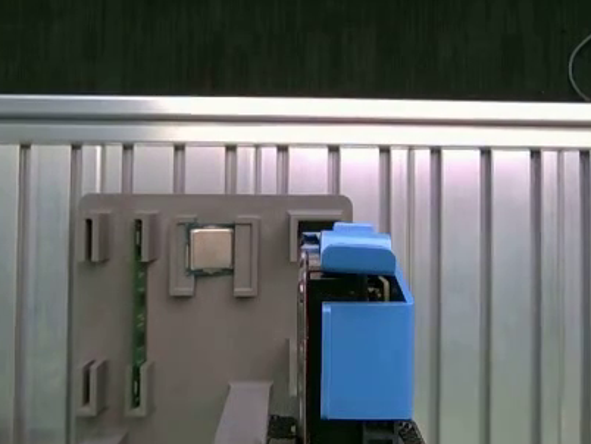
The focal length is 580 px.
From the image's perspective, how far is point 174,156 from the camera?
446 millimetres

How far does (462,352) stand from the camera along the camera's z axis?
0.45m

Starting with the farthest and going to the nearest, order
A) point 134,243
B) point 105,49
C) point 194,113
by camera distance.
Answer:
point 105,49 → point 194,113 → point 134,243

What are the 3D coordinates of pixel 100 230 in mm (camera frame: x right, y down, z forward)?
(-139, 5, 419)

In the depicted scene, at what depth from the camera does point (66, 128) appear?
1.457ft

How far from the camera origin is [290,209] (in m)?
0.44

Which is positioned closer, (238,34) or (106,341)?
(106,341)

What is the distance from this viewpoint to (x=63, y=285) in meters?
0.45

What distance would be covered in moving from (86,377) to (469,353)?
28.5cm

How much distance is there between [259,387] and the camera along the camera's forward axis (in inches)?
17.23

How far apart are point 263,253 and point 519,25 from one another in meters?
1.08

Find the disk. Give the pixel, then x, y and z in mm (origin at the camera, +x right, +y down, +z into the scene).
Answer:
(362,341), at (14, 26, 126)

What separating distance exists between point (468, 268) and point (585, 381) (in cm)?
12.8

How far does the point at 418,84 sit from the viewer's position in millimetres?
1257

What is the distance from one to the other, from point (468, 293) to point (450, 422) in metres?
0.10

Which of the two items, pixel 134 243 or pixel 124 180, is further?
pixel 124 180

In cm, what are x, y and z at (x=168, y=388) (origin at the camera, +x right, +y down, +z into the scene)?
(-9.5, 12.4, 44.2)

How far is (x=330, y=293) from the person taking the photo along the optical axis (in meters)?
0.14
